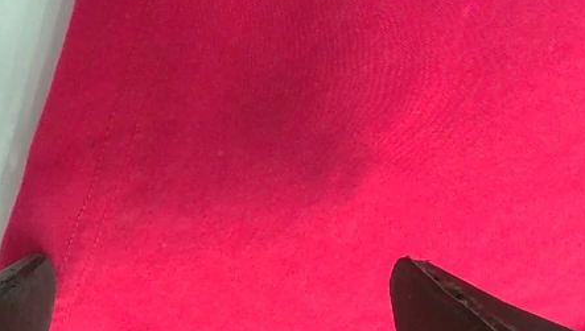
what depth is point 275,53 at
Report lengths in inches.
It's about 5.5 inches away.
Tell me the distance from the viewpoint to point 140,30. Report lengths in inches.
4.8 inches.
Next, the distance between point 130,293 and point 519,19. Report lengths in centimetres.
Approximately 13.5 centimetres.
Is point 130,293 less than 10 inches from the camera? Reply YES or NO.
YES
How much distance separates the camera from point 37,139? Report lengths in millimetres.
The depth is 126 millimetres.
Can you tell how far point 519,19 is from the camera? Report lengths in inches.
Looks like 6.4 inches.
